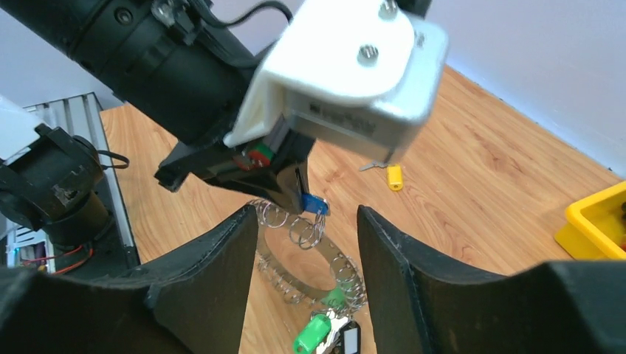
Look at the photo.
1. Suppose the yellow key @ column 396, row 176 were placed in the green key @ column 316, row 331's spot. Would it appear smaller in the camera image than it does now?
[A] yes [B] no
[B] no
2. Which of the yellow key @ column 396, row 176 or the blue key @ column 316, row 204 could the wrist camera touch with a longer straight move?
[A] the blue key [B] the yellow key
[B] the yellow key
